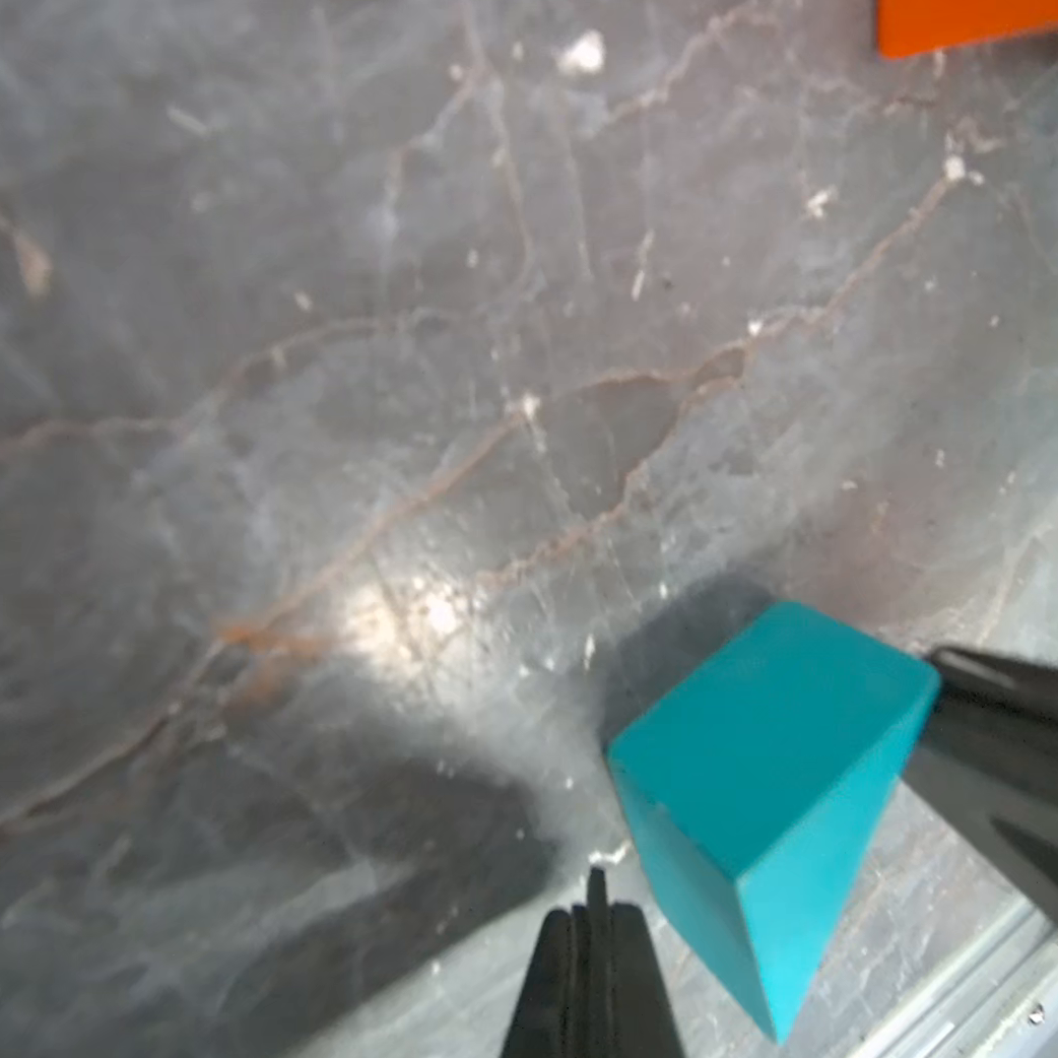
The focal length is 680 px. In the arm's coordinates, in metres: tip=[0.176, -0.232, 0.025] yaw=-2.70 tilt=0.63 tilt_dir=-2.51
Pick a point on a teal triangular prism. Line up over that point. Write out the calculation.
Teal triangular prism: pixel (749, 800)
Where the gripper would land: (538, 897)
Offset right in the picture ≈ 0.019 m
Offset up in the picture ≈ 0.022 m
Picture right, in the arm's axes = (cos(yaw), sin(yaw)) = (cos(-2.70), sin(-2.70)) = (-0.904, -0.427)
Picture up, in the arm's axes = (-sin(yaw), cos(yaw)) = (0.427, -0.904)
Move = offset right × picture right + offset up × picture up = 0.019 × (-0.904, -0.427) + 0.022 × (0.427, -0.904) = (-0.008, -0.028) m
New position = tip + move = (0.176, -0.232) + (-0.008, -0.028) = (0.168, -0.260) m
Length of the move = √((-0.008)² + (-0.028)²) = 0.029 m
Lined up to begin with (within 0.02 m)? 0.029 ≥ 0.02, so no
